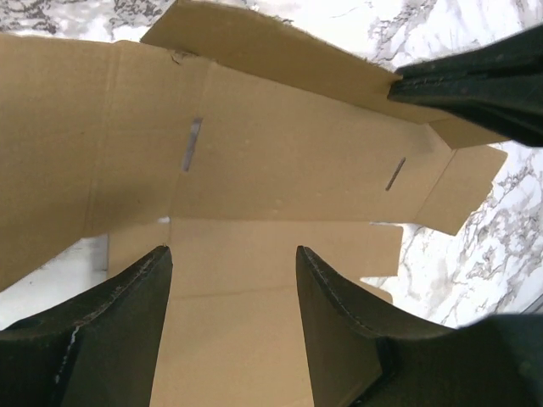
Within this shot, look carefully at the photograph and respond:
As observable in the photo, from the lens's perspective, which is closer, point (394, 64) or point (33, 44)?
point (33, 44)

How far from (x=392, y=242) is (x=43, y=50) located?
11.40 inches

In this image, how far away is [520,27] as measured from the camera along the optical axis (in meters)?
0.450

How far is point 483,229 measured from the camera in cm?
44.7

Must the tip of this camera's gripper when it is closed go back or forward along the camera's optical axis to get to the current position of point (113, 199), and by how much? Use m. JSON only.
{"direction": "forward", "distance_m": 0.027}

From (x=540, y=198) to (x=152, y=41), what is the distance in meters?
0.587

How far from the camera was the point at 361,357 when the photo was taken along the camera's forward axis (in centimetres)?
6.6

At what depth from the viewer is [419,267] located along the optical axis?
37.3 cm

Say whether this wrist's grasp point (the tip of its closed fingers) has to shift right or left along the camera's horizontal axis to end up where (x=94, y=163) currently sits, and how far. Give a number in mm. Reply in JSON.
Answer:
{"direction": "left", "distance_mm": 62}

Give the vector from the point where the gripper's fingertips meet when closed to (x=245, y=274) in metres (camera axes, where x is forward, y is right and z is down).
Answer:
(0.094, -0.001, 0.026)

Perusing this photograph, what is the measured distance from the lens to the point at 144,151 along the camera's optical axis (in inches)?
6.86

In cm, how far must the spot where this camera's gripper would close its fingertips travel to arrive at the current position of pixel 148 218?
7.4

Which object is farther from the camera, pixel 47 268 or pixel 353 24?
pixel 353 24

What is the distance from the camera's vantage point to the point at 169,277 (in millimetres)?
142

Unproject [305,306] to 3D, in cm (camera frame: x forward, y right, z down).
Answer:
(12.2, 1.1, 3.4)

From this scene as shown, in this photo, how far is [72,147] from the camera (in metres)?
0.144

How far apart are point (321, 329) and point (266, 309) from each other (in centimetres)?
16.4

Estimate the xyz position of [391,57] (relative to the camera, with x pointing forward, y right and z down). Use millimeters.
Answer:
(314, 100, -123)

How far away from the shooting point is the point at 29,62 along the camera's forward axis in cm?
12.0

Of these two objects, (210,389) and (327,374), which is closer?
(327,374)

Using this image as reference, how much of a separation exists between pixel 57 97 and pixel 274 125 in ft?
0.377

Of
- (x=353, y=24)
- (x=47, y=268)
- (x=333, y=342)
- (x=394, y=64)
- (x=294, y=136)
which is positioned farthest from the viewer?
(x=394, y=64)

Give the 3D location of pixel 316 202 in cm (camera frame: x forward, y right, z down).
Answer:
(26.3, 3.2, -0.1)

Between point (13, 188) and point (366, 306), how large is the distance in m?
0.130

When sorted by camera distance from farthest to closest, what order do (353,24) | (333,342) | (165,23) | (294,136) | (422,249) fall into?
1. (422,249)
2. (353,24)
3. (294,136)
4. (165,23)
5. (333,342)

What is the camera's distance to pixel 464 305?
44.0 centimetres

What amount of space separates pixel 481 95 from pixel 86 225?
185mm
